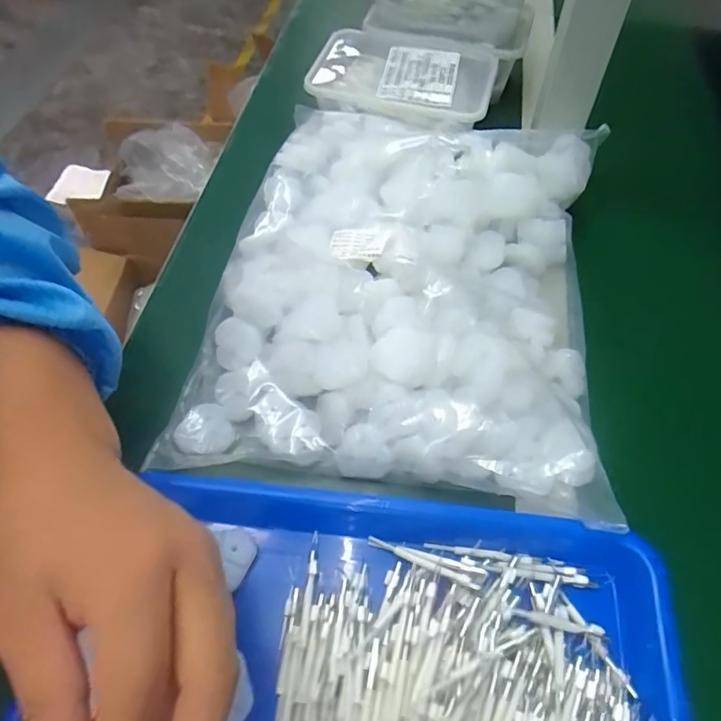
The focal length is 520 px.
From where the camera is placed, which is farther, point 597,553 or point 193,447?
point 193,447

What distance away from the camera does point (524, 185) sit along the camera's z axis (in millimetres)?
423

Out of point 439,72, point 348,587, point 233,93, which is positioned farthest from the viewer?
point 233,93

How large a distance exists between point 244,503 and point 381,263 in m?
0.19

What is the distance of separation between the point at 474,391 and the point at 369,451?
7.9 cm

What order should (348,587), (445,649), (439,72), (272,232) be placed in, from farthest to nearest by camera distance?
(439,72), (272,232), (348,587), (445,649)

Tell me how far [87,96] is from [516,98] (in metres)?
1.66

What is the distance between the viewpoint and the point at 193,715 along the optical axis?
0.19 metres

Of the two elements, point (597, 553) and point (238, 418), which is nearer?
point (597, 553)

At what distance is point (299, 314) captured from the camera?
14.39 inches

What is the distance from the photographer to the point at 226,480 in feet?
1.07

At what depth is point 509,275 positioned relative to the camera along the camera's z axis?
1.369 feet

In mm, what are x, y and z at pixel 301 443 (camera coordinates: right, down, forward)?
(-39, 55, 347)

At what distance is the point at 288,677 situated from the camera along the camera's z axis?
10.95 inches

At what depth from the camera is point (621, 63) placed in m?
0.95

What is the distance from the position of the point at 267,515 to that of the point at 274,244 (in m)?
0.21

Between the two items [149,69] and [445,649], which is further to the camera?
[149,69]

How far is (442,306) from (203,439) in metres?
0.18

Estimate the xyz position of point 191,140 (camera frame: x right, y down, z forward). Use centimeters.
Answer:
(-27.5, -36.0, 87.8)

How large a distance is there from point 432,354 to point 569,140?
249mm

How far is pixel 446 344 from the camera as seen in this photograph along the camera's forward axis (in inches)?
13.71

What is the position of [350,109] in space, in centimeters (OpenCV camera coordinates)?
(-0.9, -23.2, 48.5)

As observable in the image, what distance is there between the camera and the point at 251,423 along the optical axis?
0.36 meters
